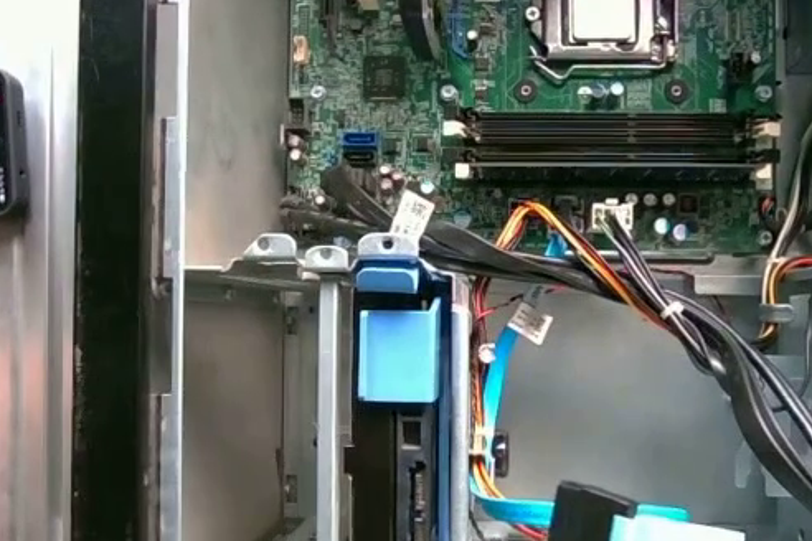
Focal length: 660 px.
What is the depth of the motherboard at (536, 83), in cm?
33.2
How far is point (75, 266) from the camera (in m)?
0.172
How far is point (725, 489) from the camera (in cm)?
34.0
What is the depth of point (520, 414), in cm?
34.3
